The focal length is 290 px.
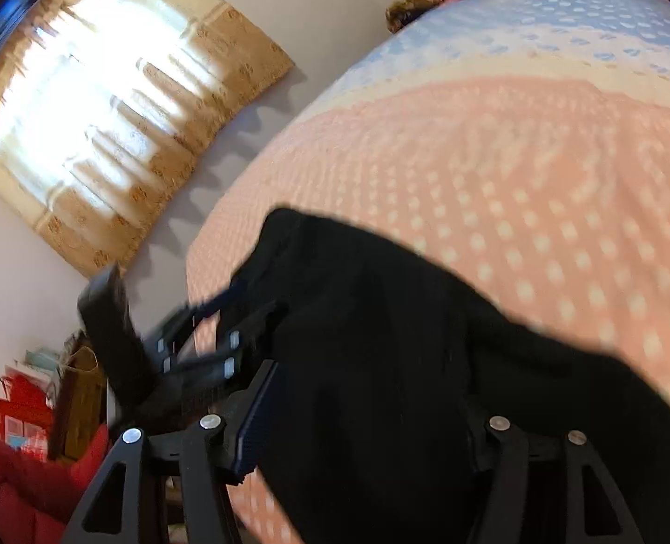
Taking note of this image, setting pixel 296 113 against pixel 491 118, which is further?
pixel 296 113

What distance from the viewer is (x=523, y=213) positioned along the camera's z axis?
0.115 m

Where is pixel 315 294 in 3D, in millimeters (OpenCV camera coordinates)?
(-12, 14, 183)

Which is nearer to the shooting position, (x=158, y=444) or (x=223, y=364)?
(x=158, y=444)

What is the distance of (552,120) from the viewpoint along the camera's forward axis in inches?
5.05

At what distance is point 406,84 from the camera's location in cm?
30.0

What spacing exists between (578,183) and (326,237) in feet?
0.542

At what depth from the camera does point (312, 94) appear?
54.93 inches

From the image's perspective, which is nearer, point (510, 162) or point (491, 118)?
point (510, 162)

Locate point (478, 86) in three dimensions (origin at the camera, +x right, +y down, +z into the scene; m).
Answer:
(0.129, -0.176, 0.202)

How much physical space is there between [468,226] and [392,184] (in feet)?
0.266

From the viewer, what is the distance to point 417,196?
0.576 feet

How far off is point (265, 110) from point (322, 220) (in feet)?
4.624

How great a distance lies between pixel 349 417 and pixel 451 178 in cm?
15.0

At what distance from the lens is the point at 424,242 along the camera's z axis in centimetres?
14.9

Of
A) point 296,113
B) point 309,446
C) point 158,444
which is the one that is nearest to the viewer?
point 158,444

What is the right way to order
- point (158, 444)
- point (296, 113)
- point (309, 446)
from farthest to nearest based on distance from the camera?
point (296, 113), point (309, 446), point (158, 444)

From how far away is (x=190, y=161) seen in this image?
1.163 meters

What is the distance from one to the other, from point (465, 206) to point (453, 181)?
0.027 m

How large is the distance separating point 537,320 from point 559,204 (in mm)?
60

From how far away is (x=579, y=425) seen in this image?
0.055 metres

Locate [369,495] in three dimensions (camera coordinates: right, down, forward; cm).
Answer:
(1.3, 9.2, 9.2)

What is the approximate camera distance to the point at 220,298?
232 mm
